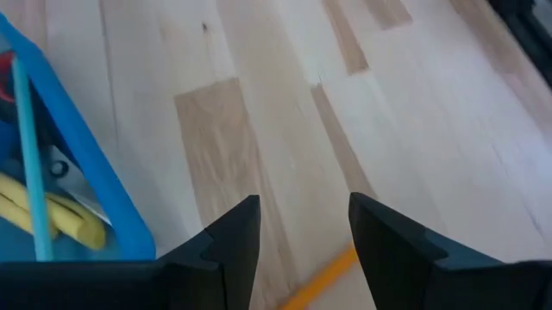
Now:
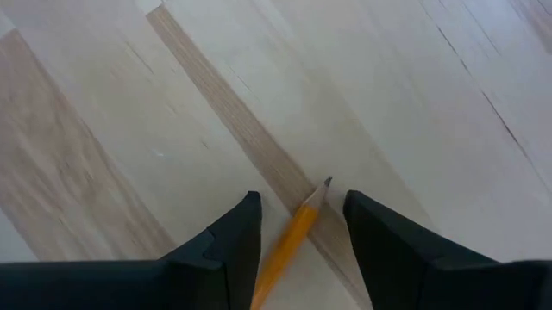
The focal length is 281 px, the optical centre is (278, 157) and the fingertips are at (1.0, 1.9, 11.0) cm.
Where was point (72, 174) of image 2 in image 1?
[236, 161]
